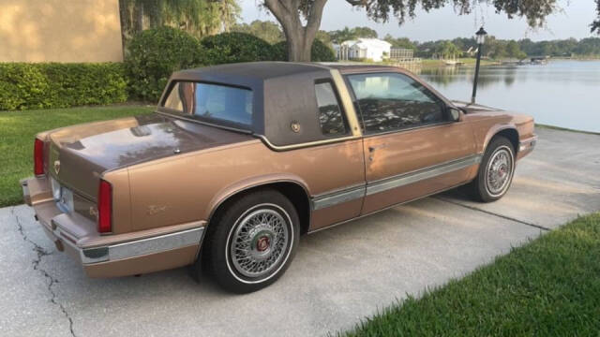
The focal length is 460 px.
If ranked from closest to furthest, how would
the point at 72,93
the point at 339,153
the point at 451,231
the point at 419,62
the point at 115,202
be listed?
the point at 115,202
the point at 339,153
the point at 451,231
the point at 72,93
the point at 419,62

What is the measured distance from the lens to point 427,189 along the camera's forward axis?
4.42 metres

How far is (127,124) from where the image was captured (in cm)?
372

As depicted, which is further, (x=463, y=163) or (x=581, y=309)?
(x=463, y=163)

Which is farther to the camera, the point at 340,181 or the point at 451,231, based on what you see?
the point at 451,231

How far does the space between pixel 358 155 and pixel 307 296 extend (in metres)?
1.18

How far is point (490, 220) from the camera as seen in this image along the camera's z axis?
15.5 ft

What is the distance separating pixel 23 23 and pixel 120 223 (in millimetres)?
12395

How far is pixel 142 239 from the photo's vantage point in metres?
2.72

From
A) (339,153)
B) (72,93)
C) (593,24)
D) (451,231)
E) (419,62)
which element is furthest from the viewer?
(419,62)

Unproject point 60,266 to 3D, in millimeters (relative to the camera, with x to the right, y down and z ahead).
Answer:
(-1883, 770, 3604)

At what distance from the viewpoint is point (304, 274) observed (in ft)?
11.7

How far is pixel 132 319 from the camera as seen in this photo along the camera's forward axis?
2943 millimetres

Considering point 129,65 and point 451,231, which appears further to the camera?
point 129,65

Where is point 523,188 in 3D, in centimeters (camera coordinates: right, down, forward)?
(286, 26, 587)

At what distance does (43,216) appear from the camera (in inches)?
127

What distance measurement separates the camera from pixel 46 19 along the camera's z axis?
41.5 feet

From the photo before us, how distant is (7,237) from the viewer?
4.12m

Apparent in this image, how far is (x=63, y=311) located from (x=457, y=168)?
365 centimetres

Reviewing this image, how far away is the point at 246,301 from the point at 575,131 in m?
10.8

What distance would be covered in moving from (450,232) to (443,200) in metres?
0.99

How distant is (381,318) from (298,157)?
123cm

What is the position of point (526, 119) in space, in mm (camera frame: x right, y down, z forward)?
(2723, -592, 5512)
